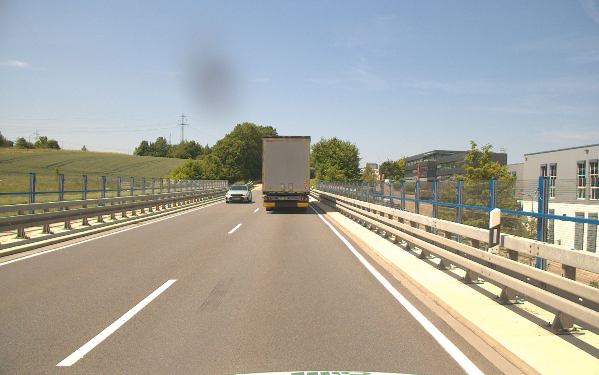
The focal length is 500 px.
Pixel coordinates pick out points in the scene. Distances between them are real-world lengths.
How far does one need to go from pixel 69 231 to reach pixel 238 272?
8383mm

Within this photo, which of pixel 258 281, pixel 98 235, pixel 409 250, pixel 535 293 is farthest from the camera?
pixel 98 235

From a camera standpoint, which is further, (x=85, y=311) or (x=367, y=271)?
(x=367, y=271)

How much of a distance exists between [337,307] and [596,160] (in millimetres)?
74605

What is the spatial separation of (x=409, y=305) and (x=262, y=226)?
1237cm

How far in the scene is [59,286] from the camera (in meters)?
7.88

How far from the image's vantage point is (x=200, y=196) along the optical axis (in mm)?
36715

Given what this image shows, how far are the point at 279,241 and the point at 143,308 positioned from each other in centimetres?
778

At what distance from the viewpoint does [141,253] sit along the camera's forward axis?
11.4 metres

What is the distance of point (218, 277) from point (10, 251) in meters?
5.39

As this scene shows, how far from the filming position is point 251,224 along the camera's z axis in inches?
763

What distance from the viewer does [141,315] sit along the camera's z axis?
6.11 metres

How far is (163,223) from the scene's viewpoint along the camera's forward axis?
19.3m

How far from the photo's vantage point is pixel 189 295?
23.6ft

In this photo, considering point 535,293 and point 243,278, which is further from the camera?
point 243,278

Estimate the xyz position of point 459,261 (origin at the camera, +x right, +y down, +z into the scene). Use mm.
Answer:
(2346, 1102, 7614)

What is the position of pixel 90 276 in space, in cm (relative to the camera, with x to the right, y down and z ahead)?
(-367, 150, 864)

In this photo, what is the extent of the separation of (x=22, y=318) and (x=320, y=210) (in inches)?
935

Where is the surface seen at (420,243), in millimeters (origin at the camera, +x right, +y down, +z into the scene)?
(2262, 1097, 9809)

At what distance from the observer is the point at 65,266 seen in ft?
31.7

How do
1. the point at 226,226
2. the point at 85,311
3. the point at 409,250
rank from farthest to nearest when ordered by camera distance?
1. the point at 226,226
2. the point at 409,250
3. the point at 85,311

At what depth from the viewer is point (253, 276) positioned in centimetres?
874

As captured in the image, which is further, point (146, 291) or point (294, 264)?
point (294, 264)
